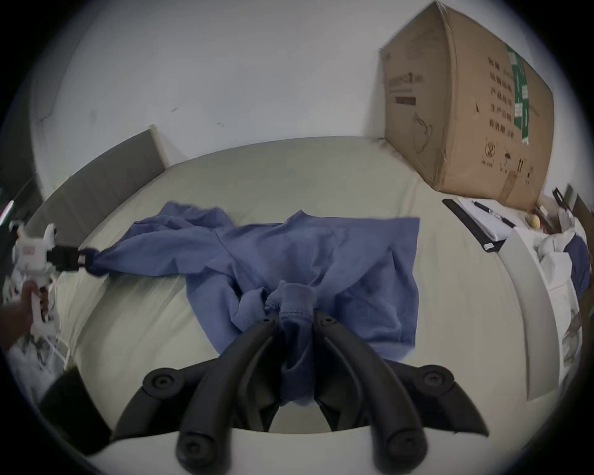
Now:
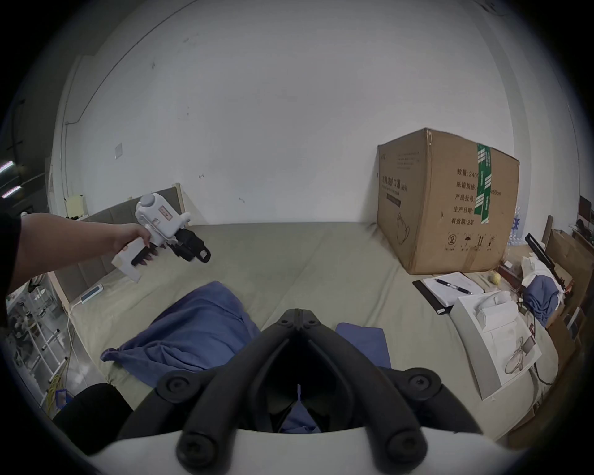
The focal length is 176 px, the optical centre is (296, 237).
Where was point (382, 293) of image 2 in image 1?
[401, 209]
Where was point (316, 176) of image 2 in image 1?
[306, 83]
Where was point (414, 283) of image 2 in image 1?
[445, 202]
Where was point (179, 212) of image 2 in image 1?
[157, 155]
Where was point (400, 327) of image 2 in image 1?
[437, 266]
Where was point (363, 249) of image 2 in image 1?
[368, 158]
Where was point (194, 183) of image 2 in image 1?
[168, 120]
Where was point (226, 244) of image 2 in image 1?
[199, 172]
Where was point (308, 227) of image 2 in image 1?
[298, 142]
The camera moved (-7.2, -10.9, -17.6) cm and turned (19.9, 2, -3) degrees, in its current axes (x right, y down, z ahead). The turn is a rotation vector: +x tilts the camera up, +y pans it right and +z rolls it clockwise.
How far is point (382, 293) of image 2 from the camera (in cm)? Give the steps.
In image 1: (401, 209)
Lens distortion: too large to triangulate
Estimated depth ~ 46.7 cm
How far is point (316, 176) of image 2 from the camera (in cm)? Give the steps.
In image 1: (306, 83)
Lens distortion: too large to triangulate
Estimated depth ~ 105.4 cm
